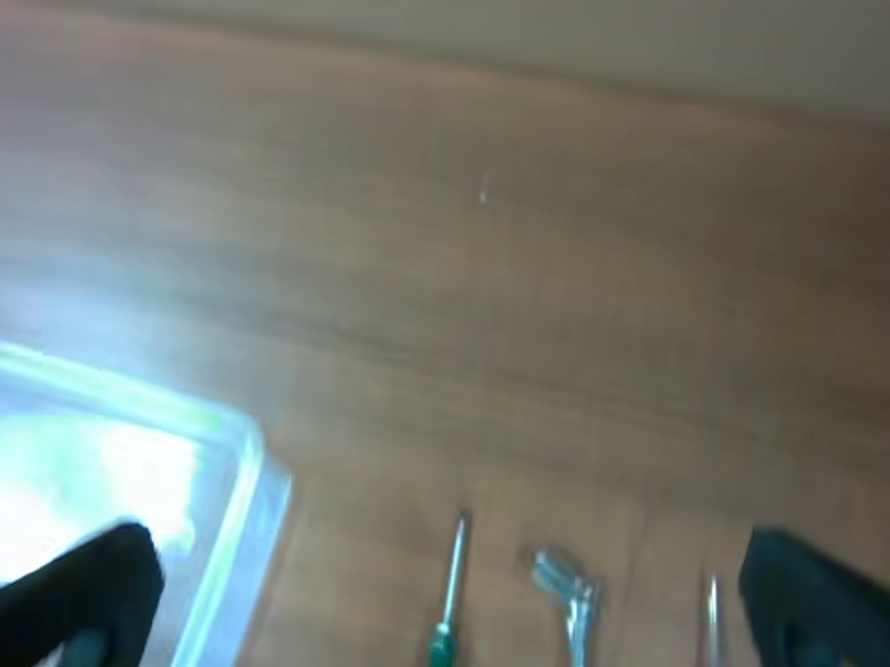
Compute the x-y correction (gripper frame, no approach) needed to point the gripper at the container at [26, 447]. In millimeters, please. 254 to the left / 139 down
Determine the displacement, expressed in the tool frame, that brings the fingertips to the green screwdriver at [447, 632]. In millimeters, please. 3 to the left / 199 down / 145 forward
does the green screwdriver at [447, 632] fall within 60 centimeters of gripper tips yes
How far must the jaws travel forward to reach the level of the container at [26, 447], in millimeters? 220
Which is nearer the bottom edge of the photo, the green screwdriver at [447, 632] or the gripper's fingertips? the green screwdriver at [447, 632]
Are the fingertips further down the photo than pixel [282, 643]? no
